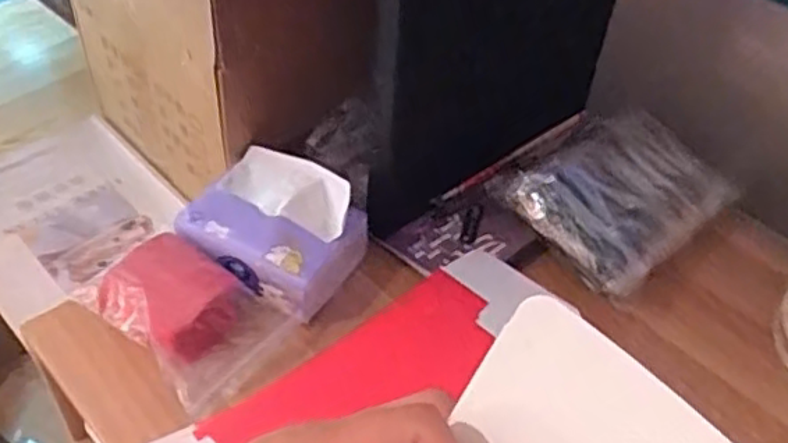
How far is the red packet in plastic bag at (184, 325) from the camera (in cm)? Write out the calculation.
Edges: (126, 252), (248, 375)
Real span ≈ 14.4 cm
Span in pixels = √((248 - 126)² + (375 - 252)²) = 173 px
Focal length ≈ 790 px
Depth = focal length · real span / span in pixels = 790 · 14.4 / 173 = 65.8 cm
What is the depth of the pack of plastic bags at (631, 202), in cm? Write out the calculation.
Edges: (569, 139), (679, 248)
Real span ≈ 14.5 cm
Span in pixels = √((679 - 569)² + (248 - 139)²) = 155 px
Depth = focal length · real span / span in pixels = 790 · 14.5 / 155 = 73.9 cm
